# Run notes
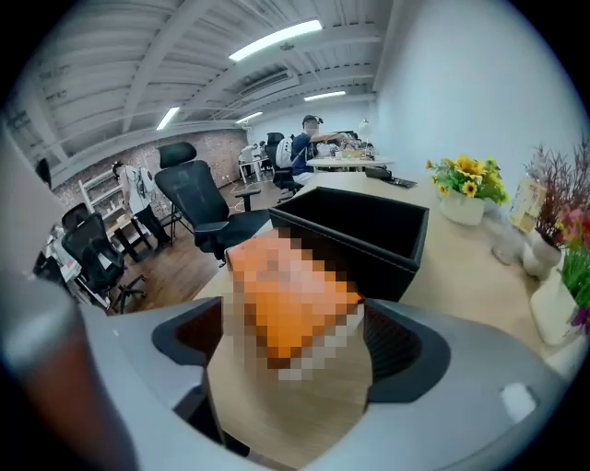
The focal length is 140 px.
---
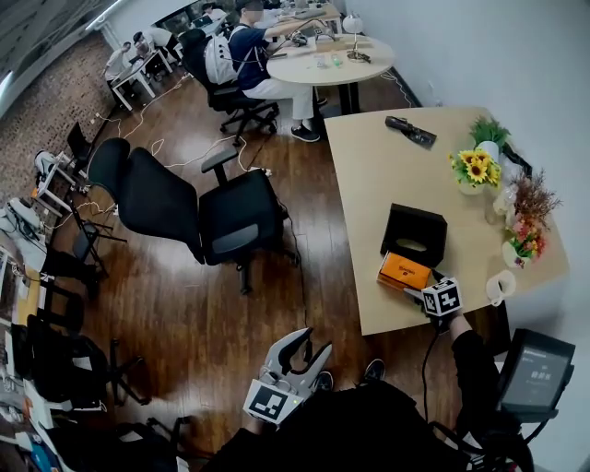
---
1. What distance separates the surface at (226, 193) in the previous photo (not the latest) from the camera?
439.0 cm.
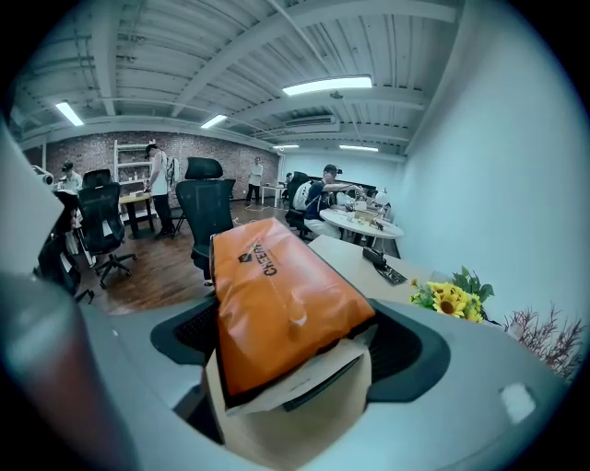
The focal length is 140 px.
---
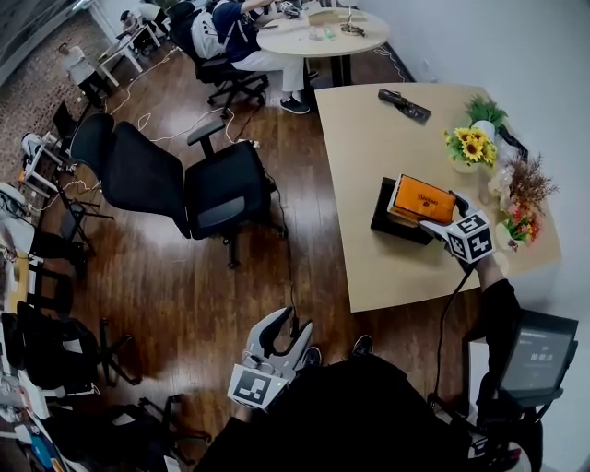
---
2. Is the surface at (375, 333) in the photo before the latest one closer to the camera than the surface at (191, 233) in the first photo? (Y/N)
Y.
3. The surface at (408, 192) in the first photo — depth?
42.1 cm.
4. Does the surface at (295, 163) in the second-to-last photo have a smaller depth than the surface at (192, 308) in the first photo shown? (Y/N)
N.
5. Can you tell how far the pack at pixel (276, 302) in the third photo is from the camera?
7.1 cm.
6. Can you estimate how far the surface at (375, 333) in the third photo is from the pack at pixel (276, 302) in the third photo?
6.2 cm.
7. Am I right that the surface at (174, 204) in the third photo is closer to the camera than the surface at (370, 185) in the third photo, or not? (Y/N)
Y.
